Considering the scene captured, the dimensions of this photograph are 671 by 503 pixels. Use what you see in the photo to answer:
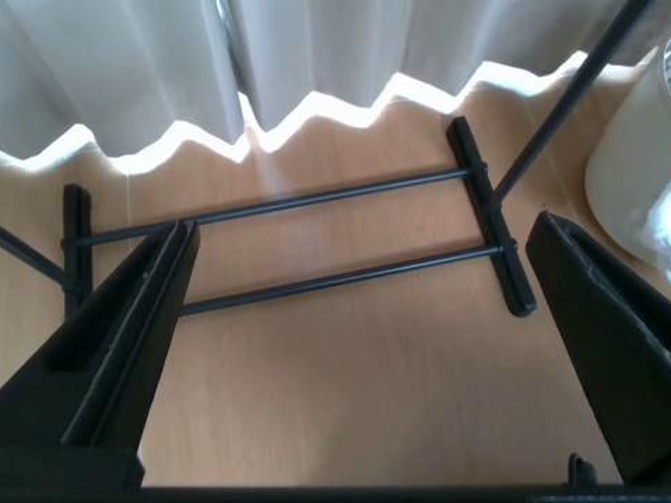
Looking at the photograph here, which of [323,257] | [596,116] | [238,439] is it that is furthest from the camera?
[596,116]

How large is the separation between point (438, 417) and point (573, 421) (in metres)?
0.218

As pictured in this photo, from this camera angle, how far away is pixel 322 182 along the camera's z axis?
2.911ft

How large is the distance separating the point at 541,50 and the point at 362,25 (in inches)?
16.13

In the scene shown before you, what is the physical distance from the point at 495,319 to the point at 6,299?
85.4 centimetres

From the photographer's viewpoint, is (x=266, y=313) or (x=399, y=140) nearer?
(x=266, y=313)

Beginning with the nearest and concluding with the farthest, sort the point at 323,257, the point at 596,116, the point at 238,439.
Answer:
the point at 238,439, the point at 323,257, the point at 596,116

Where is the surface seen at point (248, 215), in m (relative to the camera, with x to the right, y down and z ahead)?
(-0.162, -0.066, 0.845)

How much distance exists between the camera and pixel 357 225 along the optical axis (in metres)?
0.852

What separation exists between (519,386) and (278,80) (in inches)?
25.88

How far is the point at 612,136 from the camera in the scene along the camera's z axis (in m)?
0.779

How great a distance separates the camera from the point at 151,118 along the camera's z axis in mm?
810

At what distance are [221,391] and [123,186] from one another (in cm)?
43.8

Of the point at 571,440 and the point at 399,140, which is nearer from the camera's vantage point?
the point at 571,440

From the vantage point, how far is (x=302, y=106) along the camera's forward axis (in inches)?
36.75

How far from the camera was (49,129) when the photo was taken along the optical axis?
80.3 cm

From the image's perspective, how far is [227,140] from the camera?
861 millimetres

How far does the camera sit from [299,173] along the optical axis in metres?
0.892

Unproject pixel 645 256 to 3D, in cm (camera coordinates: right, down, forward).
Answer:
(54.2, 0.8, 79.8)

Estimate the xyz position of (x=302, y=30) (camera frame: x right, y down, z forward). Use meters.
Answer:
(-0.053, -0.362, 0.741)

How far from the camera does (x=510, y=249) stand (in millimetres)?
803

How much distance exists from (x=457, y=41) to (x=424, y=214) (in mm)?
316
